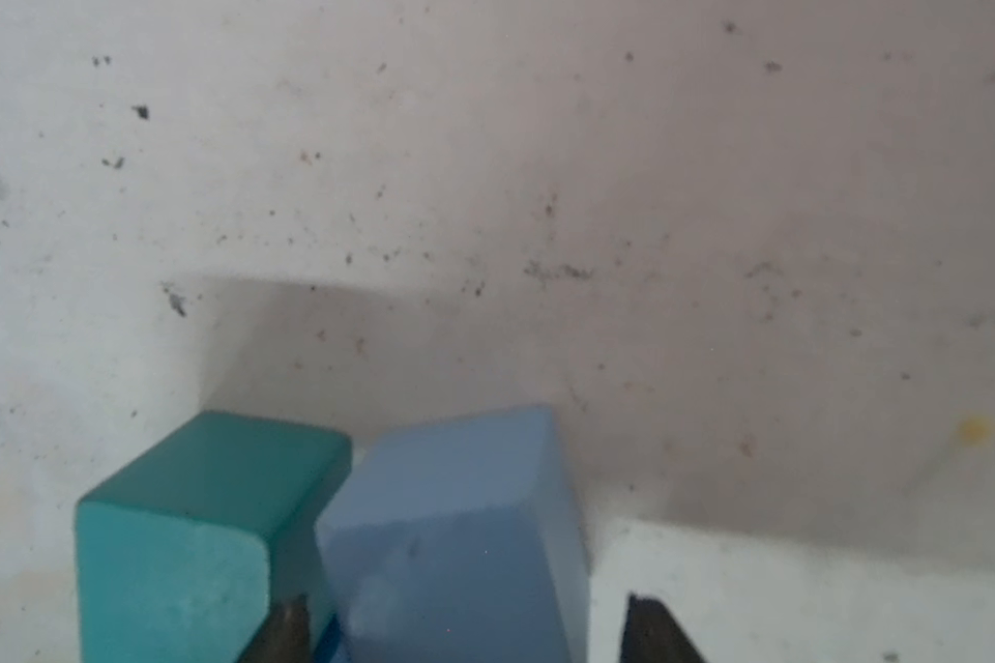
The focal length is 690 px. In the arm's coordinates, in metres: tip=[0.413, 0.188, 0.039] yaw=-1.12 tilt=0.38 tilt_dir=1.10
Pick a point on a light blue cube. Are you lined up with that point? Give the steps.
Light blue cube: at (461, 576)
Spot straight below the gripper: (459, 639)
Error right in the picture ≈ 0.002 m
Error up in the picture ≈ 0.013 m
Picture right, in the arm's axes = (cos(yaw), sin(yaw)) = (cos(-1.12), sin(-1.12)) = (0.436, -0.900)
Picture up, in the arm's axes = (-sin(yaw), cos(yaw)) = (0.900, 0.436)
Move = error right × picture right + error up × picture up = 0.002 × (0.436, -0.900) + 0.013 × (0.900, 0.436) = (0.013, 0.004) m
Goal = tip + move = (0.413, 0.188) + (0.013, 0.004) = (0.426, 0.192) m
Distance to move = √(0.013² + 0.004²) = 0.014 m
Lined up (within 0.02 m)? 0.014 < 0.02, so yes
